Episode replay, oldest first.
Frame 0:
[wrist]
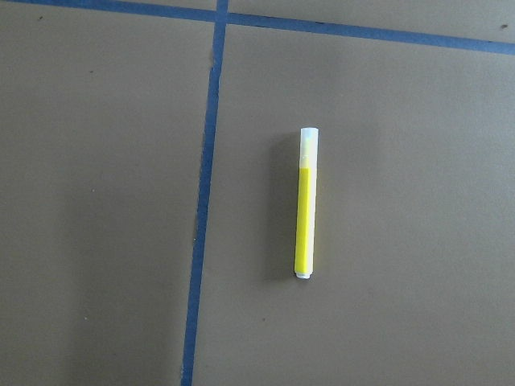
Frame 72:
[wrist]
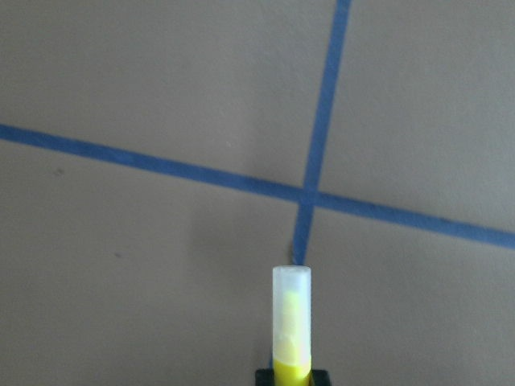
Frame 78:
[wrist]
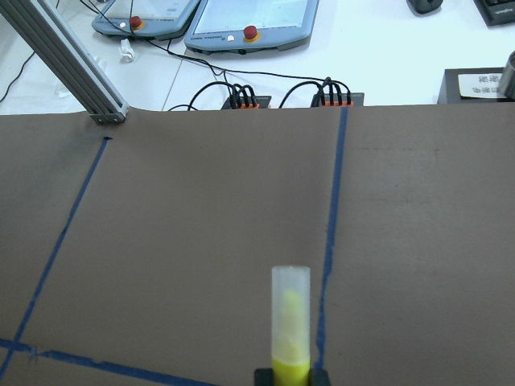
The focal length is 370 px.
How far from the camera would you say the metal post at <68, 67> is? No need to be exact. The metal post at <68, 67> sits about 0.56 m away.
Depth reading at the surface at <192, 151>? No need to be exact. The depth is 0.59 m.
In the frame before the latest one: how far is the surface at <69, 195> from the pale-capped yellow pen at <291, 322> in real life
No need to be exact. Straight line: 0.17 m.
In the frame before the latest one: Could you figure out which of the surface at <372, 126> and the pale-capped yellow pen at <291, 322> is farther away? The farther one is the surface at <372, 126>.
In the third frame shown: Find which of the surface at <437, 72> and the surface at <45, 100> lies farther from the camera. Probably the surface at <45, 100>.
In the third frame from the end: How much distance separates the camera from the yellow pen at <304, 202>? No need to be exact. It's 0.33 m away.
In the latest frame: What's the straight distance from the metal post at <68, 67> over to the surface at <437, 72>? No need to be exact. It's about 0.63 m.
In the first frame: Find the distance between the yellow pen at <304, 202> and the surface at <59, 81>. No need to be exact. About 0.25 m.
